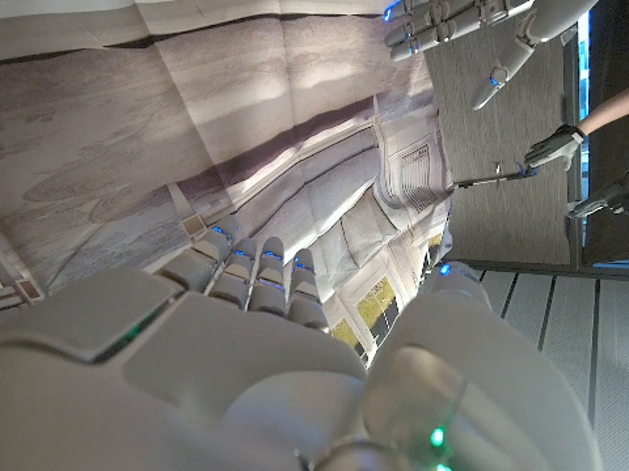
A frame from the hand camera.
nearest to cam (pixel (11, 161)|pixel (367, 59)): Pixel (11, 161)
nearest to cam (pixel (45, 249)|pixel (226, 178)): Pixel (45, 249)
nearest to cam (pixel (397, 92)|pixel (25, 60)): Pixel (25, 60)
